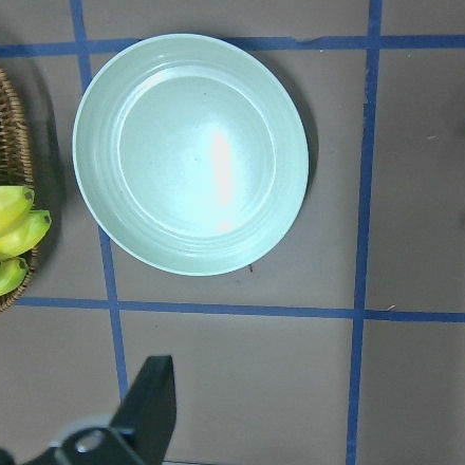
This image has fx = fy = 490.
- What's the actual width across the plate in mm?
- 193 mm
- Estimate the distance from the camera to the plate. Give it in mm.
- 419 mm
